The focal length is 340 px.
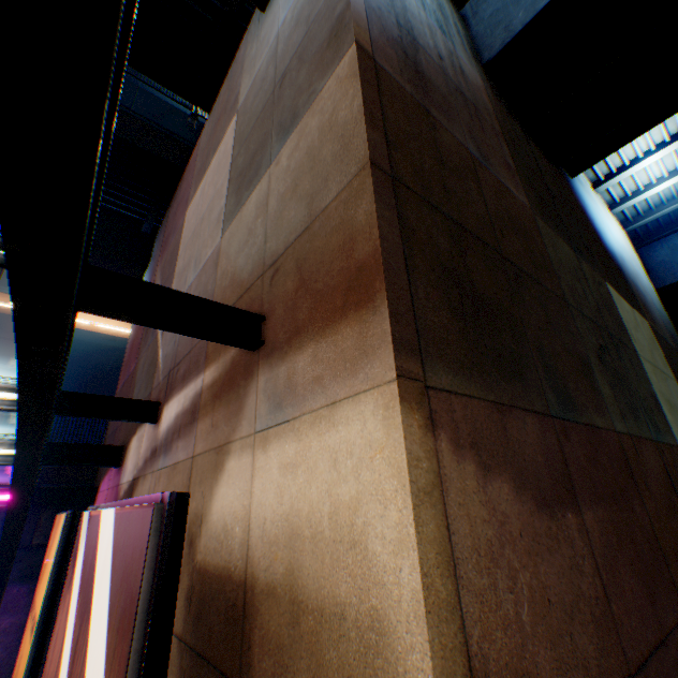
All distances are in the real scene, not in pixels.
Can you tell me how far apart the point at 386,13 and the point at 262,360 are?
413 centimetres

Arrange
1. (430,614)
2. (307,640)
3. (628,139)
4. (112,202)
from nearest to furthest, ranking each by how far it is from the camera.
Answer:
(430,614), (307,640), (628,139), (112,202)

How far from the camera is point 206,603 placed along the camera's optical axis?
2.66 metres

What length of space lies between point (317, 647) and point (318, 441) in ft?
3.10

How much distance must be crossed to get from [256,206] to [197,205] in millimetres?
4136

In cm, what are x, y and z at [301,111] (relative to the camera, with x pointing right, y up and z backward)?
(-39, 237, -356)

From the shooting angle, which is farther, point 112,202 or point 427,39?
point 112,202

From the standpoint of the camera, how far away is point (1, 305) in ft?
48.3

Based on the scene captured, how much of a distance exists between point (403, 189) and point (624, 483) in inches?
128

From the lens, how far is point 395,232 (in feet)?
7.04

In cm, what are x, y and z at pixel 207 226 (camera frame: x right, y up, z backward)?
(-230, 196, -600)

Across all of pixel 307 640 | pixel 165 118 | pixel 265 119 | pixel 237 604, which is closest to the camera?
pixel 307 640

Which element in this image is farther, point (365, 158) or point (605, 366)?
point (605, 366)

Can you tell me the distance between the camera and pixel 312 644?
1.67m

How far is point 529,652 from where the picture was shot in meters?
1.52

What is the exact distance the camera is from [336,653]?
154cm

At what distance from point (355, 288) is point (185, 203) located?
8.77 m

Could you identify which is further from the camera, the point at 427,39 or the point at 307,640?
the point at 427,39

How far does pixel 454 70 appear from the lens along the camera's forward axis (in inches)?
196

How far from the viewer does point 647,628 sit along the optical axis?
2.33 meters

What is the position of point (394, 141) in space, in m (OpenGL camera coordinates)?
(0.43, 1.54, -2.66)

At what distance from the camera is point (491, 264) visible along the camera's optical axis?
3016 millimetres

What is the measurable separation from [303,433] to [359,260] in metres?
1.13
